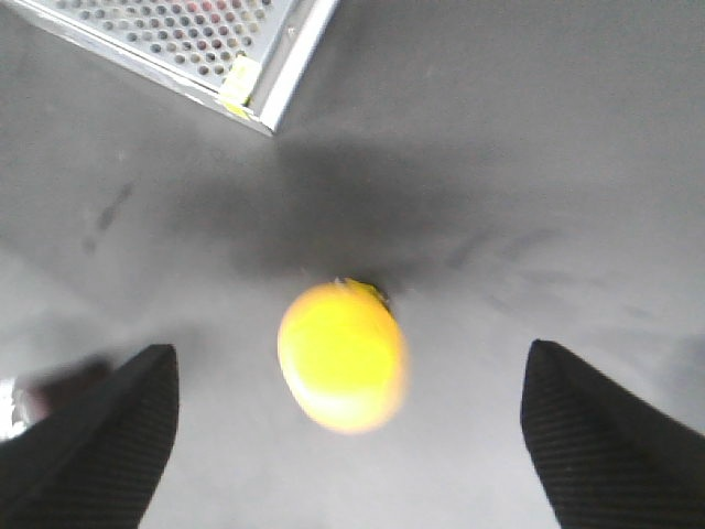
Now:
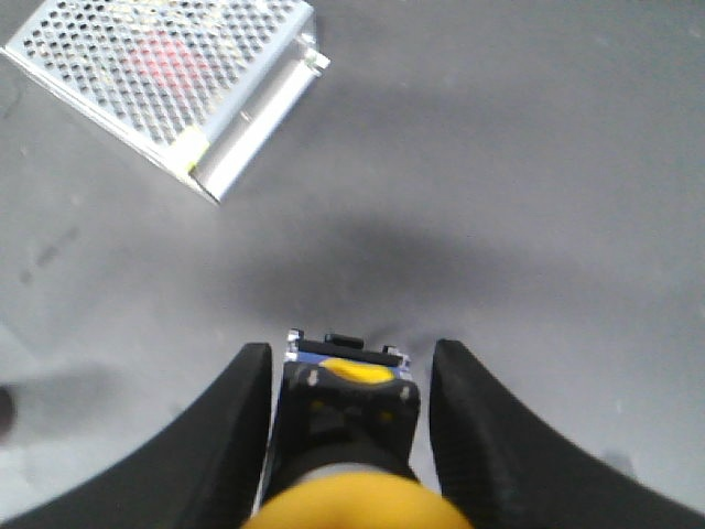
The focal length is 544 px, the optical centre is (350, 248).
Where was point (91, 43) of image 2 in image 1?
out of view
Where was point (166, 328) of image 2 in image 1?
[250, 276]
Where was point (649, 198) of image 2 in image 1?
out of view
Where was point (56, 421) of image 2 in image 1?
hidden
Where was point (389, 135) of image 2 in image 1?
[448, 26]
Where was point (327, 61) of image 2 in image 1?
out of view
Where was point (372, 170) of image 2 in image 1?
[436, 71]
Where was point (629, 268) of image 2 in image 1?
out of view
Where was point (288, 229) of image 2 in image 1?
[355, 152]
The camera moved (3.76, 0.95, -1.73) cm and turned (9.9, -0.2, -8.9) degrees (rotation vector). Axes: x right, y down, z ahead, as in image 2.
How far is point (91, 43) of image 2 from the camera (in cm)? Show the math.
In image 1: out of view, so can't triangulate
Estimated depth: about 25.6 cm
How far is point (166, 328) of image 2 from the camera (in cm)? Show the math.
In image 1: (250, 276)
Lens distortion: small
Without the rotation = (250, 276) rotated by (-9.9, 0.2, 8.9) degrees = (239, 355)
Disparity in x = 239 - 166 = 73 px
Pixels from centre = 239 - 350 = -111 px
Depth = (focal length * move right - pixels from centre * move ahead) / disparity = (544 * 3.76 - (-111) * (-1.73)) / 73 = (2045.44 - 192.03) / 73 = 1853.41 / 73 = 25.4 cm
